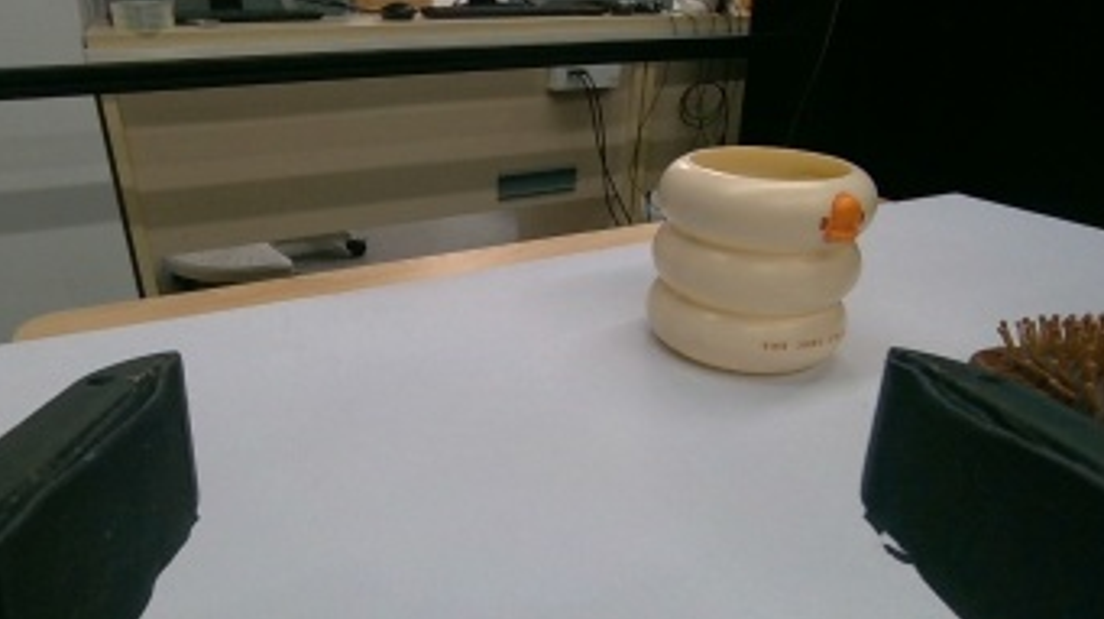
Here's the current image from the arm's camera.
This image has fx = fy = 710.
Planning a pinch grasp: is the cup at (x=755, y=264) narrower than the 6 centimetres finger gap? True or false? false
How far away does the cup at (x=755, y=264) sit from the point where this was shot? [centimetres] 33
